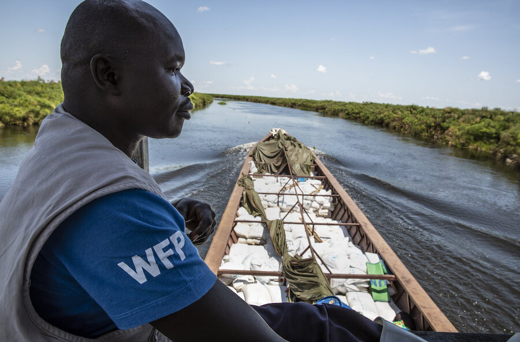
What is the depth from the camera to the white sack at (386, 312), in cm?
377.9
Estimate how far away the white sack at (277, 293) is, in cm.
396.7
